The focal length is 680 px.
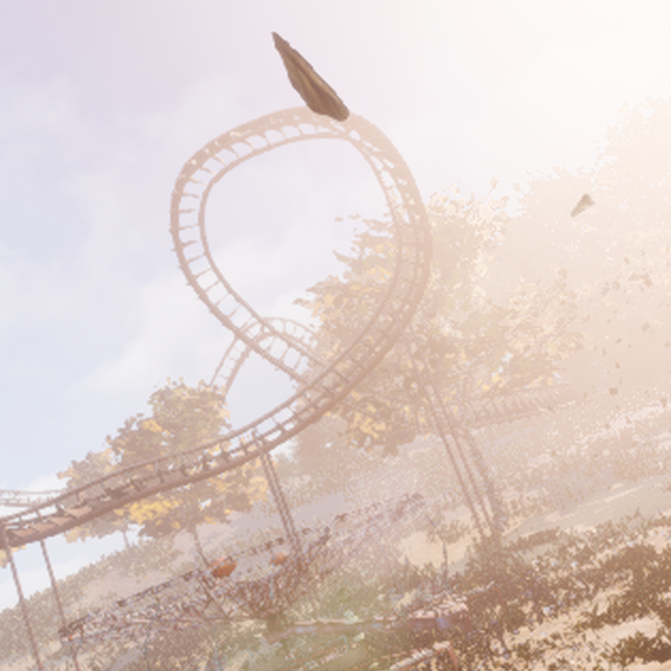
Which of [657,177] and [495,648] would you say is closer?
[495,648]

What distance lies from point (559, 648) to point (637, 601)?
1.97m

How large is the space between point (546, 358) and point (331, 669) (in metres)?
27.7

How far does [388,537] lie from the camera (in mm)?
47823

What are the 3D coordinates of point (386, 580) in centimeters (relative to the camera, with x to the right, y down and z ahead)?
(282, 1268, 3401)

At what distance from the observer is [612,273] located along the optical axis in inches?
2449

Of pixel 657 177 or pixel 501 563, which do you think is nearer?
pixel 501 563

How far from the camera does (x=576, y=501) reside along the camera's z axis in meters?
37.7

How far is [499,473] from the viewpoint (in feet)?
176

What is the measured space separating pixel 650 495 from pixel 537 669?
64.3ft

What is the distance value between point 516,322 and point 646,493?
44.2 ft

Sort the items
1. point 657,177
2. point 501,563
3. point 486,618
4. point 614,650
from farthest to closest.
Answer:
point 657,177
point 501,563
point 486,618
point 614,650

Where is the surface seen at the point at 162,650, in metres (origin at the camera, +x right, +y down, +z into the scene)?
(-9.64, 18.42, 39.93)

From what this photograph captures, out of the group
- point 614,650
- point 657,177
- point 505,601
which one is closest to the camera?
point 614,650

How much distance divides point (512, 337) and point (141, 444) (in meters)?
26.4

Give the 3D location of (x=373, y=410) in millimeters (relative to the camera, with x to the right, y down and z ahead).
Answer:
(2514, 4473, 39377)

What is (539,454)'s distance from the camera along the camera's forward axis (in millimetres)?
58579

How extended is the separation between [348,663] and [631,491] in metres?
24.6

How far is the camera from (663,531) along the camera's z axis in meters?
18.9

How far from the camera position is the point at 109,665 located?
43207mm

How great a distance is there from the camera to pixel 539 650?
39.0ft

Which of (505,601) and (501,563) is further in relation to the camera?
(501,563)

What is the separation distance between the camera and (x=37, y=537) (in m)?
29.4
